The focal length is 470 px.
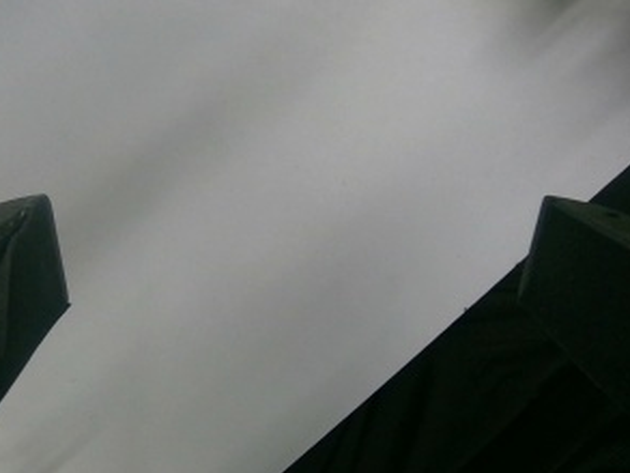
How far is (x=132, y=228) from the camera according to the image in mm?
189

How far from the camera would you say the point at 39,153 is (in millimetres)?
171

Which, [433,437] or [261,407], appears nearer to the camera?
[261,407]

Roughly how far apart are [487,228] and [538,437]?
0.168m

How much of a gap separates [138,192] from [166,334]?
6.5 cm

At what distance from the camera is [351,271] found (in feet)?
0.751

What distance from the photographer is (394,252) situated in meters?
0.235

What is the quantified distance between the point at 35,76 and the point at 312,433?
207 millimetres

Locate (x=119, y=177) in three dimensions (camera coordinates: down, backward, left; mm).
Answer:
(-24, -183, 80)

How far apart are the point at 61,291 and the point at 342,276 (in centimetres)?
15.4

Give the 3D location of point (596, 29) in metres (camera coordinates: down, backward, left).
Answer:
(-0.104, -0.246, -0.140)

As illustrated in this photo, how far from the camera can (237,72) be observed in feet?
0.624

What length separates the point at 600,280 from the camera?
3.06 inches

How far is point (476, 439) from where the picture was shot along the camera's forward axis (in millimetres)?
319

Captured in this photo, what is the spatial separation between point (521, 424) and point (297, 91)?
26.6 cm

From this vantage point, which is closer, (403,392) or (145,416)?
(145,416)

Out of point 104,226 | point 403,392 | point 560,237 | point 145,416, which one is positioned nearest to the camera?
point 560,237

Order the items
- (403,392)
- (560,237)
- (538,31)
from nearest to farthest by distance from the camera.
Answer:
(560,237) → (538,31) → (403,392)

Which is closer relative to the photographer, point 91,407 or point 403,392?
point 91,407

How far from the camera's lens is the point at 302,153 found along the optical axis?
0.208 meters

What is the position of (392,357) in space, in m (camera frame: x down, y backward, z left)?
(0.064, -0.248, -0.040)

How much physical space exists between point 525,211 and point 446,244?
49 mm

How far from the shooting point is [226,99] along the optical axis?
19.1cm
